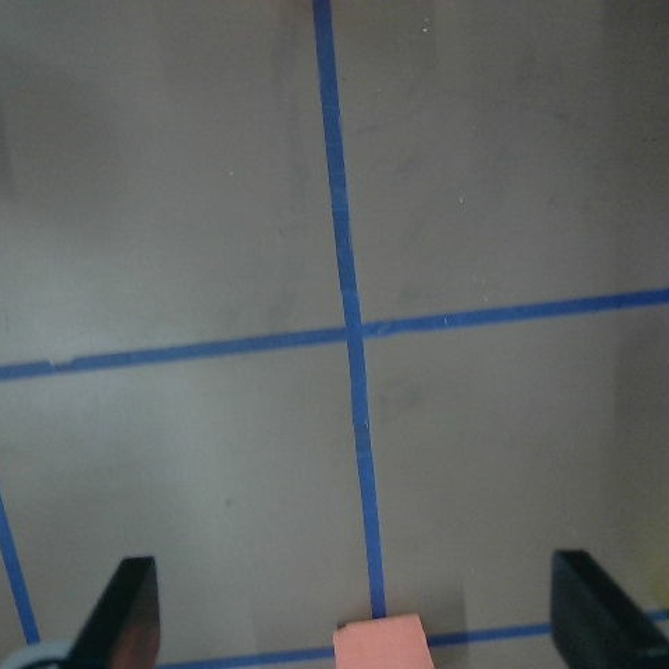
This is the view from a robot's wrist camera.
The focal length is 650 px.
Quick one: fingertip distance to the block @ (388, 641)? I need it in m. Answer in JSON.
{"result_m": 0.317}
